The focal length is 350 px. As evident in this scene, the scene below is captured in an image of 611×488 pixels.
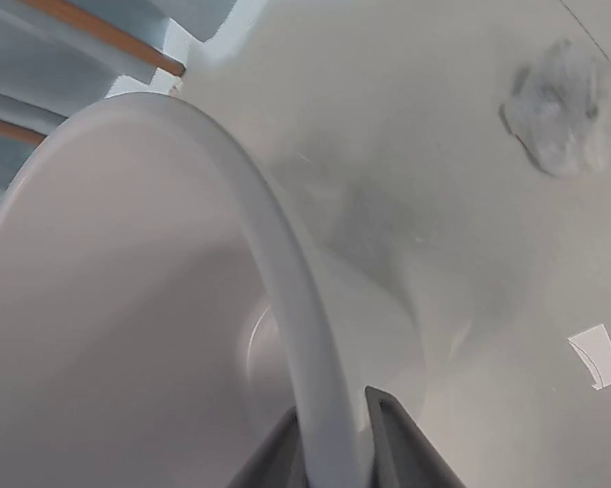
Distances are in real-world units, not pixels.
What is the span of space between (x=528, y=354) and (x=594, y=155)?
19.4 centimetres

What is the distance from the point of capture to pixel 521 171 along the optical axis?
300 mm

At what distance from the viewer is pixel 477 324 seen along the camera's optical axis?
1.024 feet

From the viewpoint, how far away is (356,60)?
40.2 cm

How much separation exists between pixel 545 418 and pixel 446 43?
41.3 cm

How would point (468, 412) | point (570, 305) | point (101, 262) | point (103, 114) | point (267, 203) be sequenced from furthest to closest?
1. point (468, 412)
2. point (570, 305)
3. point (101, 262)
4. point (103, 114)
5. point (267, 203)

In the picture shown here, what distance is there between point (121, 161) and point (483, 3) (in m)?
0.420

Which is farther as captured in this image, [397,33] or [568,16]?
[397,33]

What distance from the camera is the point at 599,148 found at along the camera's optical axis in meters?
0.235

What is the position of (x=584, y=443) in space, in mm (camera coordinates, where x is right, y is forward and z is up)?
(257, 247, -196)

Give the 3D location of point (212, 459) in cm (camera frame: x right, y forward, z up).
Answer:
(-6.4, 21.3, -14.2)

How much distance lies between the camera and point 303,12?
1.487 feet

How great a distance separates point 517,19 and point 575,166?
19.3 centimetres

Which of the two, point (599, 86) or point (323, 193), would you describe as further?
point (323, 193)

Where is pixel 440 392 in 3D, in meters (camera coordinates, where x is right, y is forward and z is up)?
(0.131, 0.323, -0.151)

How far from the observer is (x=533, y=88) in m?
0.261

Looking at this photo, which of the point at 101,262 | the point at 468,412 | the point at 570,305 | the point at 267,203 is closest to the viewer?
the point at 267,203

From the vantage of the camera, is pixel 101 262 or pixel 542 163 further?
pixel 542 163

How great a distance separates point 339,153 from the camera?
40.2cm

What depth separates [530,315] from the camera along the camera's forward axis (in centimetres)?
28.8

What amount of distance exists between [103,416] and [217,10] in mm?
548

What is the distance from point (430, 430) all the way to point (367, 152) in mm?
307

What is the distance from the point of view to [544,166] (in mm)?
276
